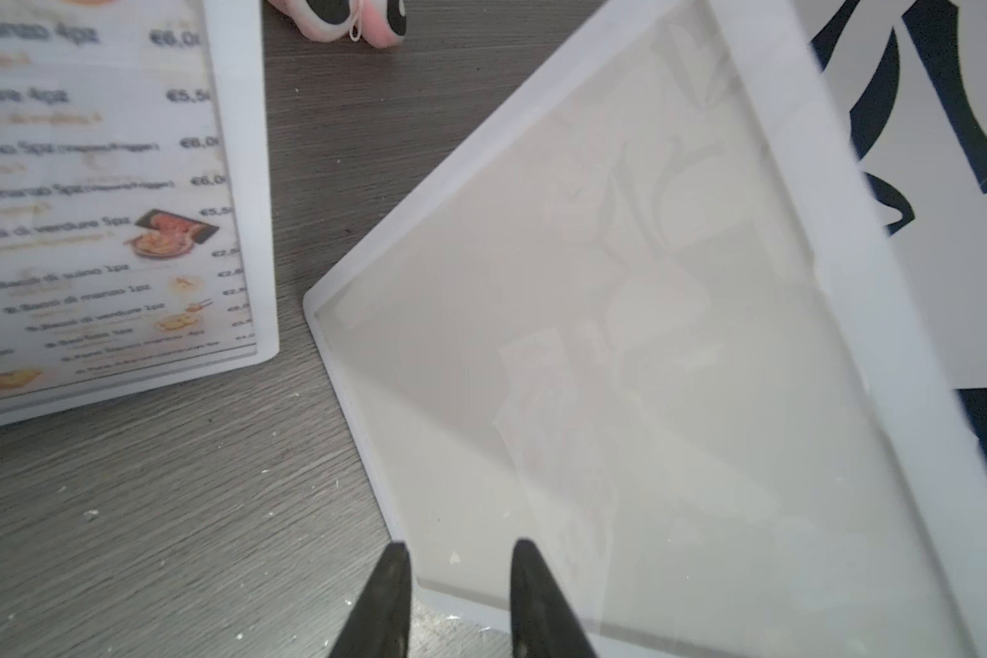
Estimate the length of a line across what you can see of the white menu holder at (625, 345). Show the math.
True size: about 21.2 cm
Opposite edges: (391, 532), (915, 310)
Size in pixels = sqrt((915 - 391)^2 + (532 - 310)^2) = 569 px
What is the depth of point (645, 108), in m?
0.100
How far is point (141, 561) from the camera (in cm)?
18.5
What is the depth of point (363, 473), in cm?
23.1
